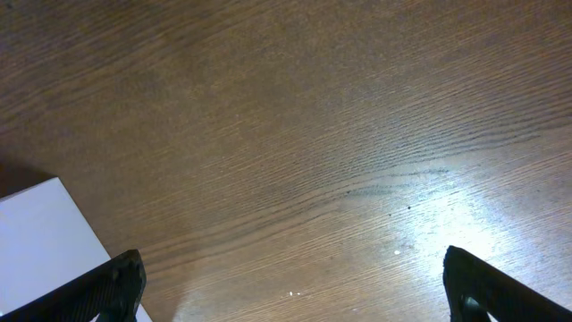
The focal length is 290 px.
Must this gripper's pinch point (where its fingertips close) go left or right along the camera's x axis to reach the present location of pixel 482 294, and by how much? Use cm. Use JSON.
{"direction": "right", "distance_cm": 5.3}

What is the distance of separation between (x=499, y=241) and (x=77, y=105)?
1.251ft

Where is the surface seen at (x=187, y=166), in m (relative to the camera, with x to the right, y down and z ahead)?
(-0.080, 0.006, 0.242)

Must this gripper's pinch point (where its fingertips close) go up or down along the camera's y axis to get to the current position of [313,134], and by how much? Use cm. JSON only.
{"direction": "up", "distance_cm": 5.5}

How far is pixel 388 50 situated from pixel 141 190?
0.757ft

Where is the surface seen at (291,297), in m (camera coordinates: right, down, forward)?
(0.008, 0.133, 0.280)

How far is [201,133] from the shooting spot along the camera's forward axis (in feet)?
0.77

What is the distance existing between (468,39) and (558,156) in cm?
12.9

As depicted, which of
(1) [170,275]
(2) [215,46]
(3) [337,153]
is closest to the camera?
(2) [215,46]

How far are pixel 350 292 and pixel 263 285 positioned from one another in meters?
0.09

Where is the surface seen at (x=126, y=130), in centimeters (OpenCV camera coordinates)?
(-12.7, -2.4, 23.4)

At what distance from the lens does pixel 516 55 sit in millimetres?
219

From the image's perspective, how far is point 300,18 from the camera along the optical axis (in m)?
0.21

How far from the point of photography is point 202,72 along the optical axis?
22.2 cm

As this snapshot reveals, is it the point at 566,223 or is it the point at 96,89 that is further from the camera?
the point at 566,223

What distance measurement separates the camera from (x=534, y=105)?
229 millimetres

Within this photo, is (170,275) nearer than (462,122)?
No

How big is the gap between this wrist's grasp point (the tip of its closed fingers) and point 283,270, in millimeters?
189

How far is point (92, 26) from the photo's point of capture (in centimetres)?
21.2

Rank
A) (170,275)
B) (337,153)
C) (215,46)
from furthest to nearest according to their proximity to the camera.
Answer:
(170,275)
(337,153)
(215,46)

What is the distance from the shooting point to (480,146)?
0.24 meters

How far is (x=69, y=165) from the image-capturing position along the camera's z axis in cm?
24.1

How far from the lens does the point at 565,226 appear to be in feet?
0.85

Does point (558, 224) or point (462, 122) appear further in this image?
point (558, 224)

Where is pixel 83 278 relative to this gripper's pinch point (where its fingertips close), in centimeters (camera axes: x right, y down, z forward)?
(-5.0, -0.5, -2.2)

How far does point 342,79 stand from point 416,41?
60 millimetres

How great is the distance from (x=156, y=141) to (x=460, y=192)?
0.856 feet
